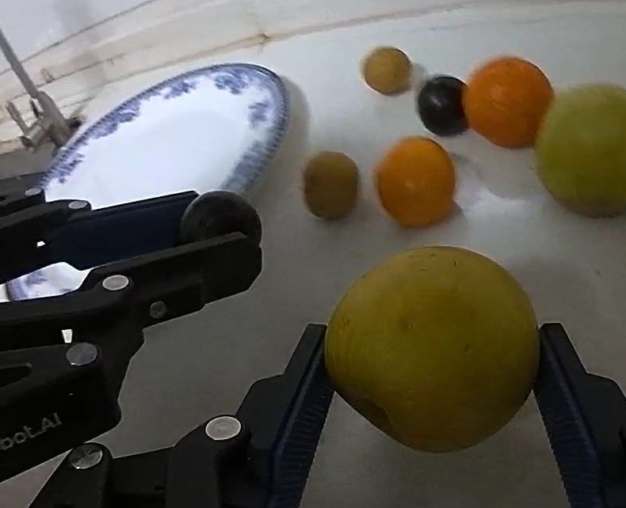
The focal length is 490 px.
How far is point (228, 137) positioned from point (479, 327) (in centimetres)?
22.0

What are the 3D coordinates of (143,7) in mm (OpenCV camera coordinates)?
(-171, -219, 397)

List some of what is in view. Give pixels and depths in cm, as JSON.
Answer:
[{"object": "green fruit", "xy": [597, 148], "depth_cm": 13.6}, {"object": "orange", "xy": [507, 99], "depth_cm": 17.9}, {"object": "dark plum", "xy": [215, 214], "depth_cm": 15.6}, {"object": "large yellow fruit", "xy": [433, 346], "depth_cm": 9.2}, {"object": "plate", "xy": [188, 127], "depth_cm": 30.9}]

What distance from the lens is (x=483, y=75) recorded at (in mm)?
188

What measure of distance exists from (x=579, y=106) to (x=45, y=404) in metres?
0.173

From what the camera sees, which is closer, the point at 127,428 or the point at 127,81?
the point at 127,428

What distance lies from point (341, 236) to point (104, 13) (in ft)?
1.260

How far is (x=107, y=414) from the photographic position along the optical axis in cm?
9.1

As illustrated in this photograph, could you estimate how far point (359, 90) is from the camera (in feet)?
0.889

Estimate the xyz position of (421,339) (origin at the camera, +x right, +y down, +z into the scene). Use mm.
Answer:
(21, 17, 93)

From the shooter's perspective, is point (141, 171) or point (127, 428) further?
point (141, 171)

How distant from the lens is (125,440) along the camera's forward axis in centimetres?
18.0

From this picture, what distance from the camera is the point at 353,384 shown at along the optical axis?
10.2 centimetres

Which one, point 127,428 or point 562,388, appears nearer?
point 562,388

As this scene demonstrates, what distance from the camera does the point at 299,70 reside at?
31.5 cm

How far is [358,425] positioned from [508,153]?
0.429 feet

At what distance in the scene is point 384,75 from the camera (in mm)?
244

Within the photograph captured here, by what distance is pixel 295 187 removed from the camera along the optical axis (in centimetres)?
23.6
